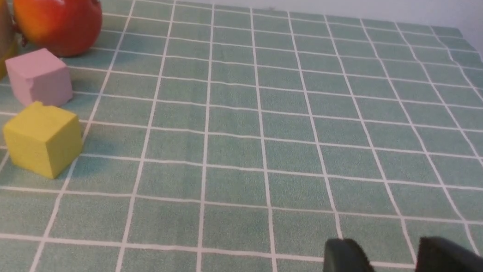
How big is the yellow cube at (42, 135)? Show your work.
Physical span ≈ 4.8 cm
Endpoints: (30, 170), (54, 106)
Apparent span = √((54 - 30)² + (170 - 106)²) = 68 px
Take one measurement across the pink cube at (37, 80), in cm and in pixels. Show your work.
Physical span ≈ 4.9 cm
Endpoints: (11, 87), (68, 72)
Apparent span = √((68 - 11)² + (87 - 72)²) = 59 px
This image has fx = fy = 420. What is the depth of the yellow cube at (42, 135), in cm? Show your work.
Depth = focal length × physical span / apparent span = 420 × 4.8 / 68 = 29.6 cm
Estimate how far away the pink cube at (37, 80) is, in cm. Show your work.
Depth = focal length × physical span / apparent span = 420 × 4.9 / 59 = 34.9 cm
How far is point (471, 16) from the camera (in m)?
0.553
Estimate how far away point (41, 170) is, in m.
0.295
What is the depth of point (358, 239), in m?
0.286
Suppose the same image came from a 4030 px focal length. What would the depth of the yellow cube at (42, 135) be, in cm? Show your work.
Depth = focal length × physical span / apparent span = 4030 × 4.8 / 68 = 284.5 cm
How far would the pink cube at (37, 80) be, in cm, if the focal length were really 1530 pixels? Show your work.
Depth = focal length × physical span / apparent span = 1530 × 4.9 / 59 = 127.1 cm
